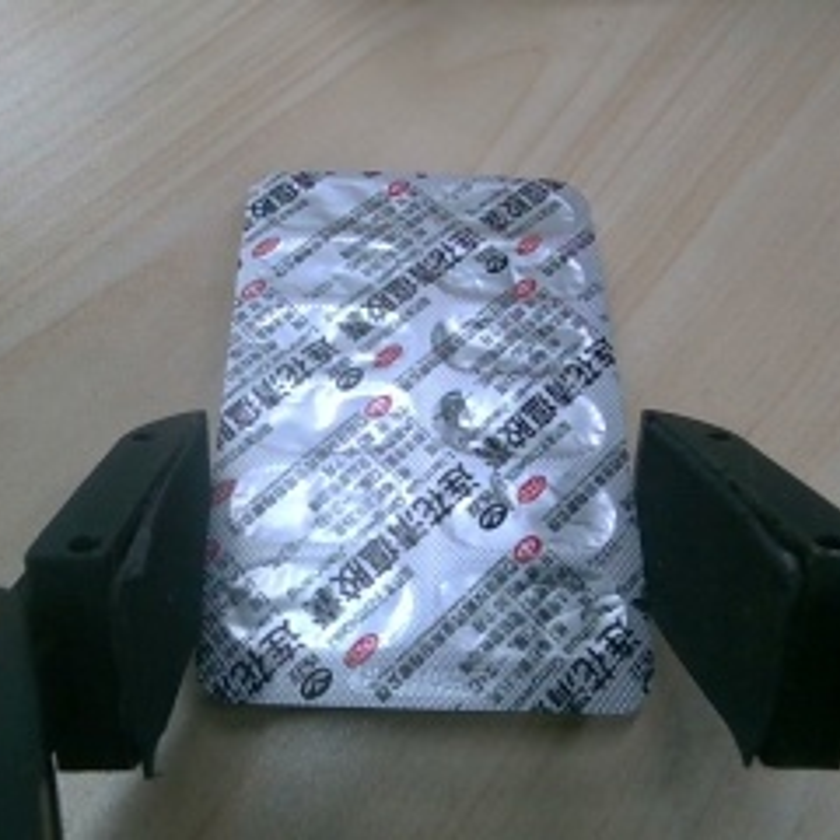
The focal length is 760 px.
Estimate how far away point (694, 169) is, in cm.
14.1
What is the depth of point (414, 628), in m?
0.085
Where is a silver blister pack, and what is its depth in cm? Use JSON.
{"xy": [425, 568], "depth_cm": 8.7}
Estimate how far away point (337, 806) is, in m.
0.095
